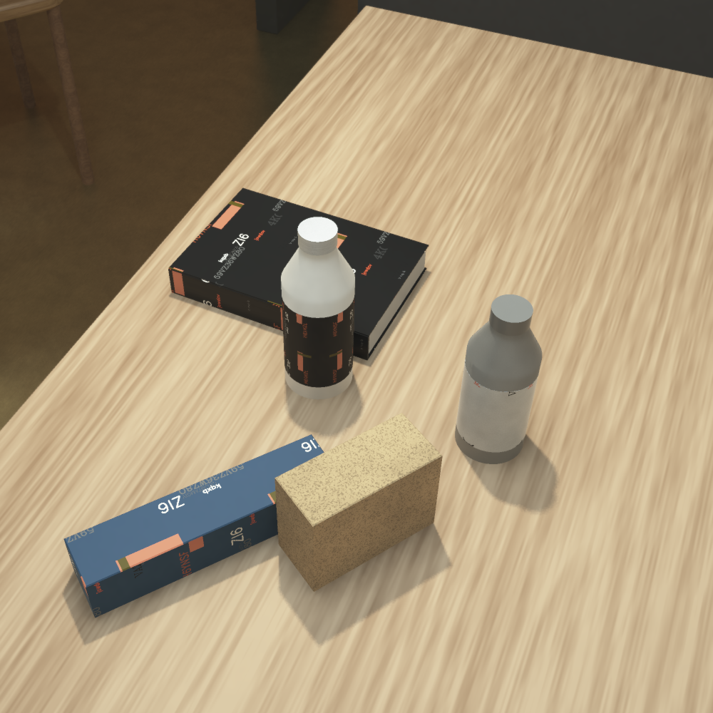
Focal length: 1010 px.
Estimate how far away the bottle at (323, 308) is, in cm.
78.6
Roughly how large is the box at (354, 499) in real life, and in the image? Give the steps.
Actual size ≈ 13.5 cm
Edges: (279, 543), (437, 452)
Size in pixels = √((437 − 279)² + (543 − 452)²) = 182 px
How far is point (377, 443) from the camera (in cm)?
71.2
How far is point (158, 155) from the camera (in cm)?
242.2
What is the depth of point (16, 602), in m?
0.71
